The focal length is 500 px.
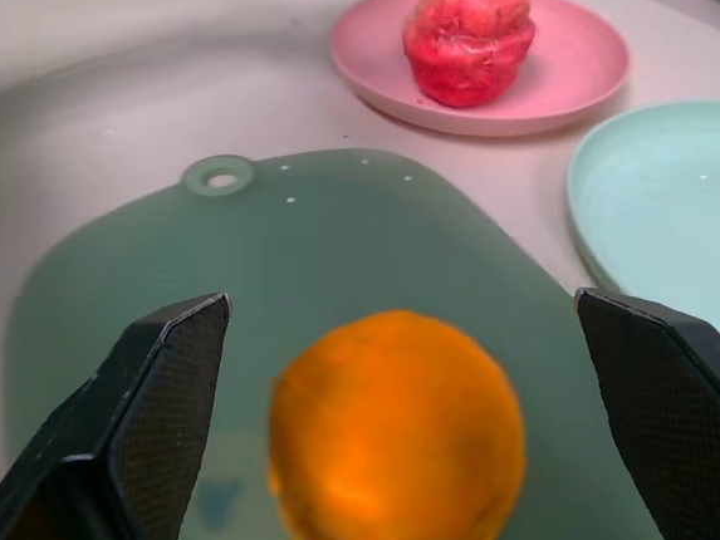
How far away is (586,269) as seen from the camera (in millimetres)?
217

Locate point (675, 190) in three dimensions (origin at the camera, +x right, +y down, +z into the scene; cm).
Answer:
(15.7, -4.0, 24.7)

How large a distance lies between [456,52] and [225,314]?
0.771 ft

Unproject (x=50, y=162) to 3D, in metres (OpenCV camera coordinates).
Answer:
(-0.170, -0.059, 0.268)

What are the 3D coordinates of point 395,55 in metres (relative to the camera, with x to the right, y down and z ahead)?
(0.024, -0.146, 0.340)

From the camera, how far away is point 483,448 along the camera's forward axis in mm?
109

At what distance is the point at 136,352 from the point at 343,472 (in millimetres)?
56

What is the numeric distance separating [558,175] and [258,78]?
20.3cm

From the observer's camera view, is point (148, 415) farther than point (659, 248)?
No

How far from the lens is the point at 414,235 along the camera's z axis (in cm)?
22.8

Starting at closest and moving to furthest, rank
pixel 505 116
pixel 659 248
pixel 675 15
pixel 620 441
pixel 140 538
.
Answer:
1. pixel 140 538
2. pixel 620 441
3. pixel 659 248
4. pixel 505 116
5. pixel 675 15

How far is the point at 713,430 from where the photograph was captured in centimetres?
6.2

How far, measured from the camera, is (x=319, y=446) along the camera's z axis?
0.108 metres

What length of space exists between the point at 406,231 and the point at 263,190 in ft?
0.248

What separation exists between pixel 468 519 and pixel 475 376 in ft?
0.103

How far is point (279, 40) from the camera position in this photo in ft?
1.211

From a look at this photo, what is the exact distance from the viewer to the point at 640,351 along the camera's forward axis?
77 millimetres

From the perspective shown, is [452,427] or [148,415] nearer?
[148,415]

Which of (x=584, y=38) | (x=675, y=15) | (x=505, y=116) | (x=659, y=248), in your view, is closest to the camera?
(x=659, y=248)

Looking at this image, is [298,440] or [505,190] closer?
[298,440]

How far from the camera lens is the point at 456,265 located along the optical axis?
0.215 meters

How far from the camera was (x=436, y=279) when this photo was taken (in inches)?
8.26

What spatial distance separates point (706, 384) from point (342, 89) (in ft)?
0.969
